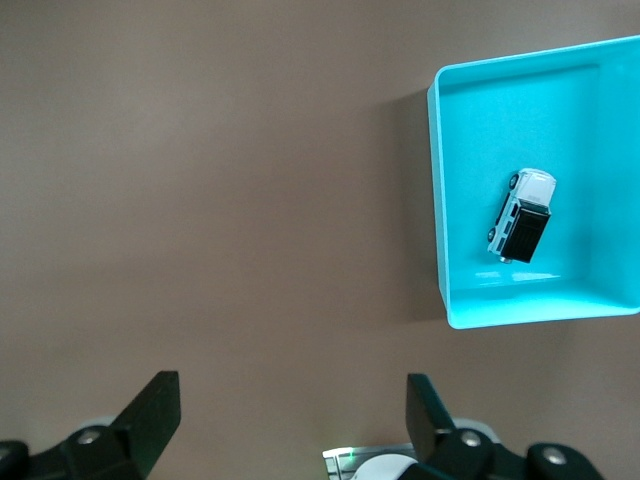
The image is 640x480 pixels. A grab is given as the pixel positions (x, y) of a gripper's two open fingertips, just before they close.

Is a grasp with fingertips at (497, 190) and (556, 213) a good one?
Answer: Yes

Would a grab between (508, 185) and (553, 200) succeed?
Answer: Yes

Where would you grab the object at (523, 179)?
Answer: [[490, 208], [554, 219]]

